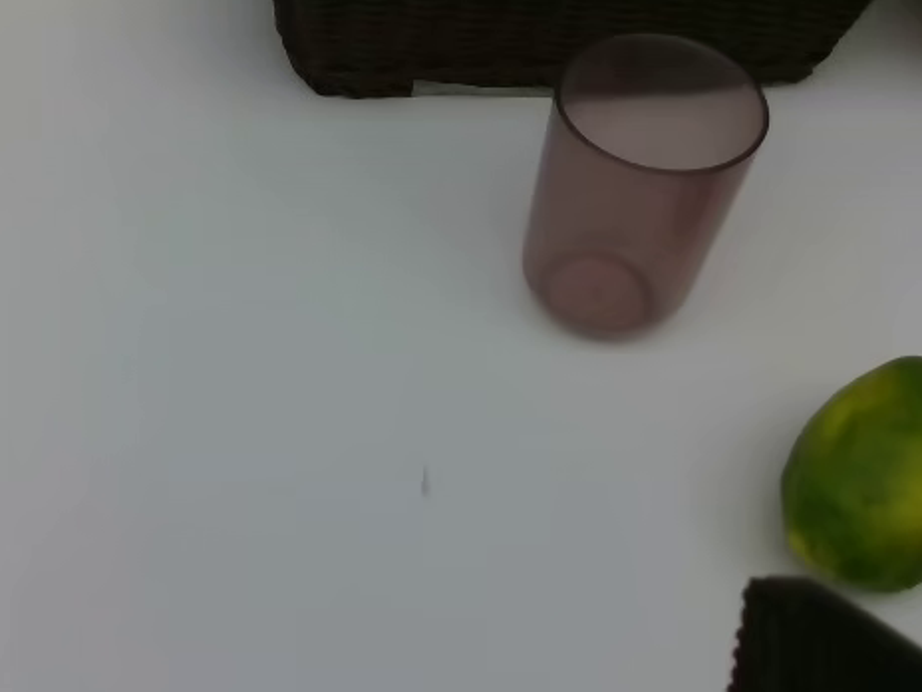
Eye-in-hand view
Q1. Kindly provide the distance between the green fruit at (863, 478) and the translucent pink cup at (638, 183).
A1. 4.2 inches

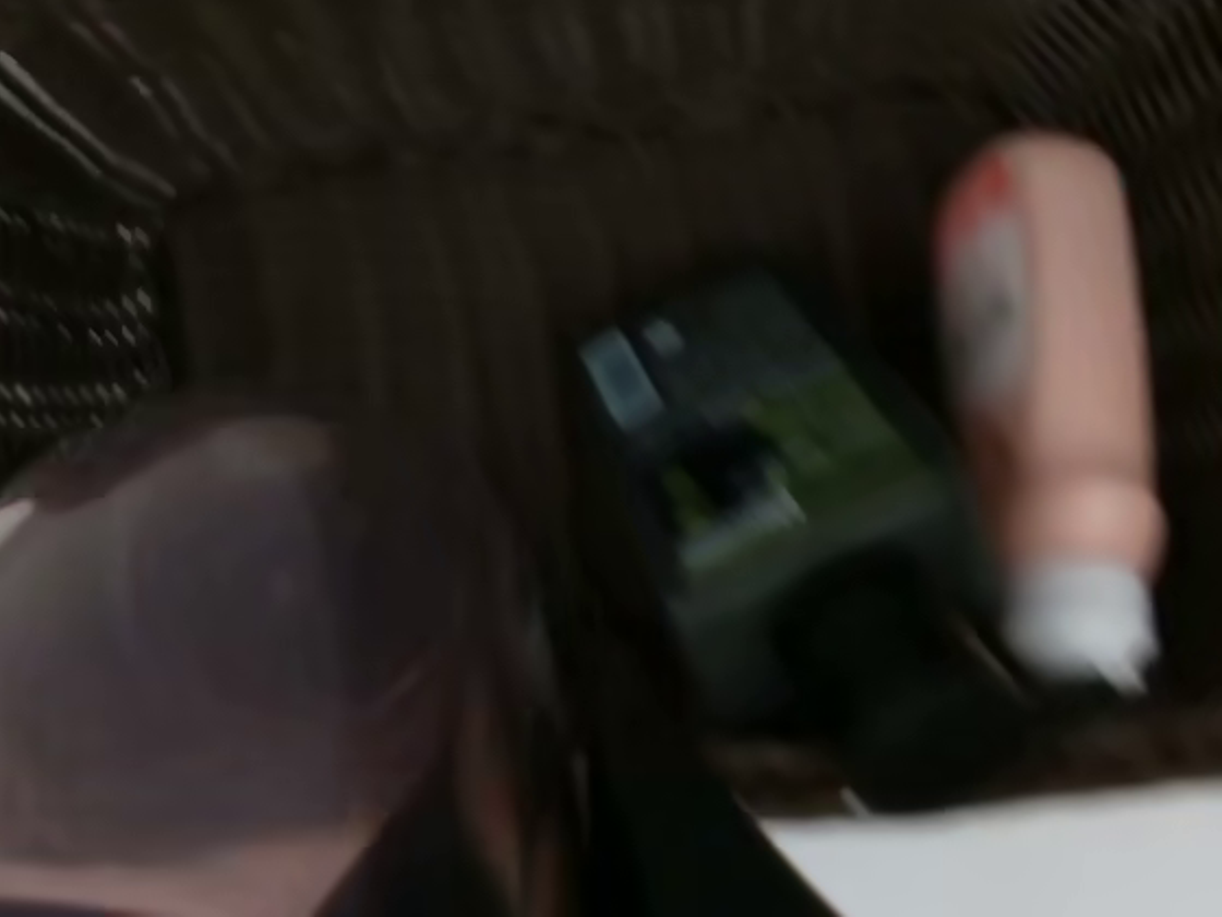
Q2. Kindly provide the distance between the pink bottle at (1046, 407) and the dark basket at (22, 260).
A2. 9.3 inches

